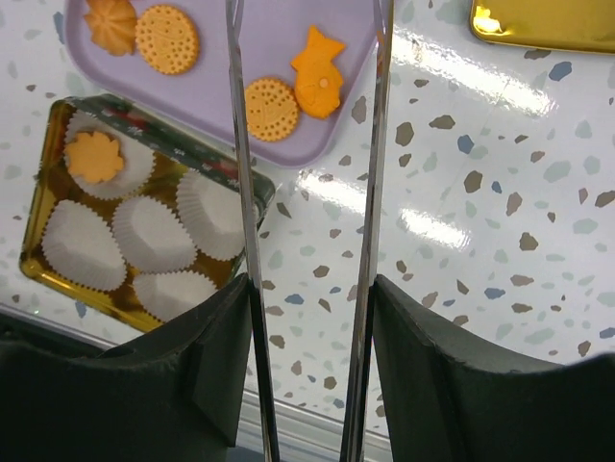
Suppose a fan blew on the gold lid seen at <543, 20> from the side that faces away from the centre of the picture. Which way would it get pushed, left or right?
left
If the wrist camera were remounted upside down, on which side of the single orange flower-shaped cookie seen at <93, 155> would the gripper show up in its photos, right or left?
left
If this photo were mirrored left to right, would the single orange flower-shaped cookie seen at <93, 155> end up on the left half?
no
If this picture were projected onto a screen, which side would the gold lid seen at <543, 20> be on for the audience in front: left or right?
right
